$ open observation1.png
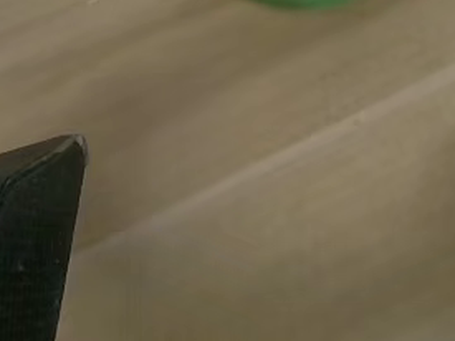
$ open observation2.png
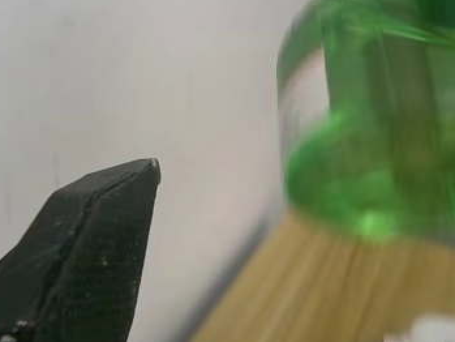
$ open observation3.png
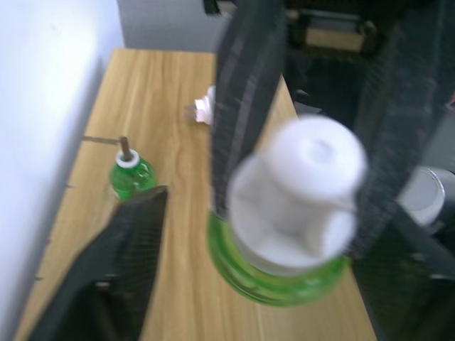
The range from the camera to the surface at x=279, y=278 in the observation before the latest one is 47.9 cm.
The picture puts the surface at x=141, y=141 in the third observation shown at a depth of 35.8 cm.
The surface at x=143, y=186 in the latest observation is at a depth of 28.8 cm.
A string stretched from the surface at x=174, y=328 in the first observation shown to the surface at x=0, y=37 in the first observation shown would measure 6.1 cm.
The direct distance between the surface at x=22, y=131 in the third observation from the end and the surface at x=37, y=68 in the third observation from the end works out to 1.2 cm.
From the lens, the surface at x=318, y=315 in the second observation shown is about 43.5 cm away.
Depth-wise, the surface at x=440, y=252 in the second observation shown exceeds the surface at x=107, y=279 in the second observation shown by 42.1 cm.
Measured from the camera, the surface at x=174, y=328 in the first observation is 10.9 cm away.
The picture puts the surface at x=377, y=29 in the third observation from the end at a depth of 11.9 cm.
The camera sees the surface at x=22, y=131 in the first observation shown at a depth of 11.6 cm.
